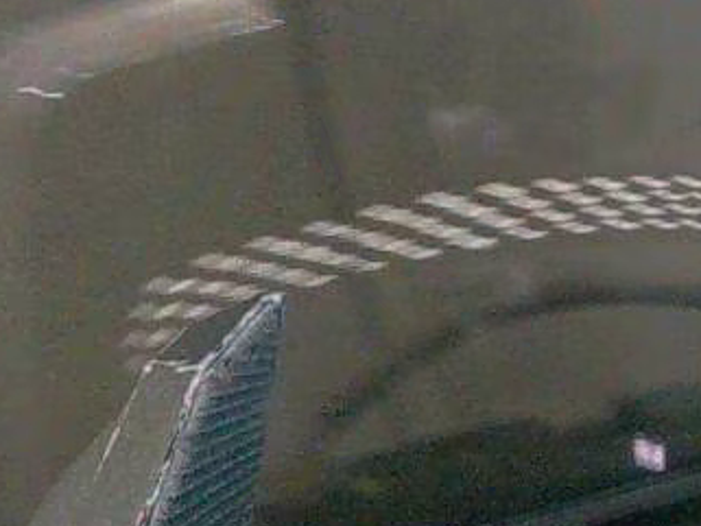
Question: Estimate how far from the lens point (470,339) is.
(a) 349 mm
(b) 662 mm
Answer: (a) 349 mm

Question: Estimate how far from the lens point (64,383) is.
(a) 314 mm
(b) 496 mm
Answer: (a) 314 mm

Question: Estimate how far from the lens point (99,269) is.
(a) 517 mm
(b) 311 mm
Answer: (b) 311 mm

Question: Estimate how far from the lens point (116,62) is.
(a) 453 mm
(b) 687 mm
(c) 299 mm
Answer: (c) 299 mm

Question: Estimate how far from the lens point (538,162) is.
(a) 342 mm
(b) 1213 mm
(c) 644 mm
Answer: (a) 342 mm

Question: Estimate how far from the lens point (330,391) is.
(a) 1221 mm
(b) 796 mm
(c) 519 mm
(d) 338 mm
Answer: (d) 338 mm

